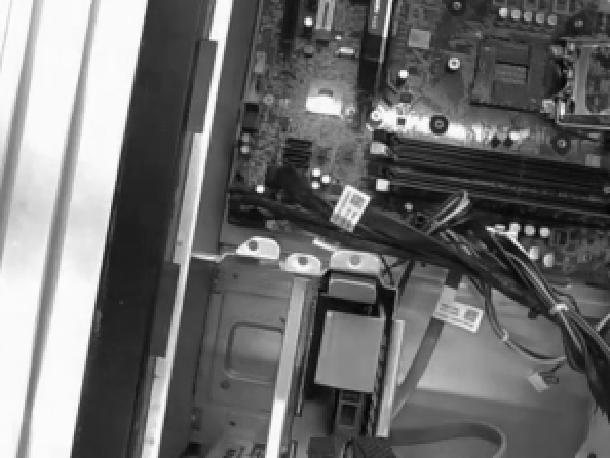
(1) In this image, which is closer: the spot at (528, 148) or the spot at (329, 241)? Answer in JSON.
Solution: {"answer": "spot at (329, 241)"}
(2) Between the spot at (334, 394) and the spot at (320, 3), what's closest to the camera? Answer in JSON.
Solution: {"answer": "spot at (334, 394)"}
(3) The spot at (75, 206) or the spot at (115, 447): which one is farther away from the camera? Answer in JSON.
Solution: {"answer": "spot at (75, 206)"}
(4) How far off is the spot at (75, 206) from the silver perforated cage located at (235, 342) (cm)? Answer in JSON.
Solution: {"answer_cm": 14.0}
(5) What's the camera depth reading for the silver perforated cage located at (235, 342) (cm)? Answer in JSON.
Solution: {"answer_cm": 34.5}
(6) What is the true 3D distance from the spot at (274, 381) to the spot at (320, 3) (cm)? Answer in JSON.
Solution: {"answer_cm": 23.3}
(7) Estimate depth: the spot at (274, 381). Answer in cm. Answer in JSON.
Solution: {"answer_cm": 34.2}
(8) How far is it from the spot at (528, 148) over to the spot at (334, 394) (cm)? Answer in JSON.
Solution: {"answer_cm": 21.6}
